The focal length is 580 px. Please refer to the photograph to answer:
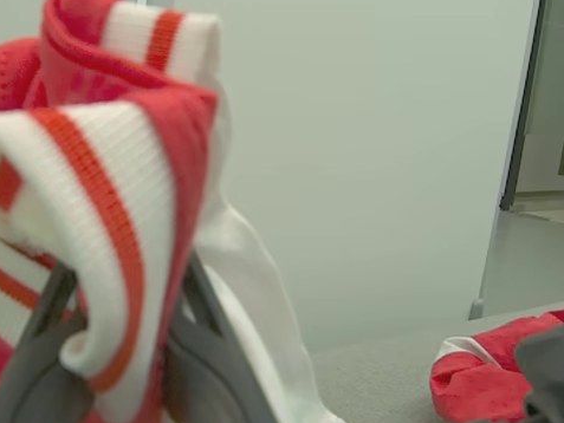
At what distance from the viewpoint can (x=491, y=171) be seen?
1.485m

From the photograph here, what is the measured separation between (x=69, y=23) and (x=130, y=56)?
1.2 cm

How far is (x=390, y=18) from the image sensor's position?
1151 millimetres

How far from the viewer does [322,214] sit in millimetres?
1130

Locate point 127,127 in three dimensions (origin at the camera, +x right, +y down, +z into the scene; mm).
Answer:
(-16, -9, 60)

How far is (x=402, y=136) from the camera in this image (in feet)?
4.079

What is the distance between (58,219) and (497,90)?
148.6 centimetres

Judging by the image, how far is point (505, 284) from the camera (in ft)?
10.034

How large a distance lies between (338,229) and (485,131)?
0.470m

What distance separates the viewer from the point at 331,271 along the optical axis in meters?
1.181

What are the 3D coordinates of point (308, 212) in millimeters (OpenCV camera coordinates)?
(44, 1, 1102)

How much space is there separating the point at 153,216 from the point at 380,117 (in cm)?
115.2

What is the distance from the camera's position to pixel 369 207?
3.993 ft

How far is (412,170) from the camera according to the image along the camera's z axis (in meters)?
1.287

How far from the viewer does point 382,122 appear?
119.3cm

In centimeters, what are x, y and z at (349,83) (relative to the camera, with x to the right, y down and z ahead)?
(11.3, -22.7, 110.7)
